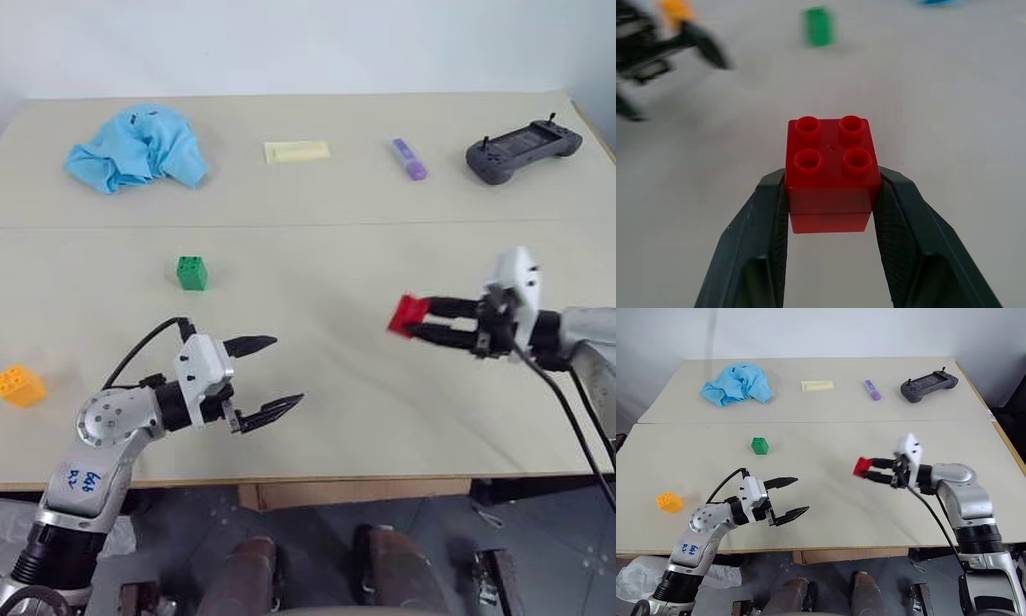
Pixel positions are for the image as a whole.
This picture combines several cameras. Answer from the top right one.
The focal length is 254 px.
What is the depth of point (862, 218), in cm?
9.5
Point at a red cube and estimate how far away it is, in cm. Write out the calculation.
Position in the image: (832, 173)
Edges: (784, 175), (879, 173)
Span in the image = √((879 − 784)² + (175 − 173)²) = 95 px
Actual span ≈ 3.1 cm
Depth = focal length × actual span ÷ span in the image = 254 × 3.1 ÷ 95 = 8.3 cm
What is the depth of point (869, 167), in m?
0.080
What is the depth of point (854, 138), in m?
0.089
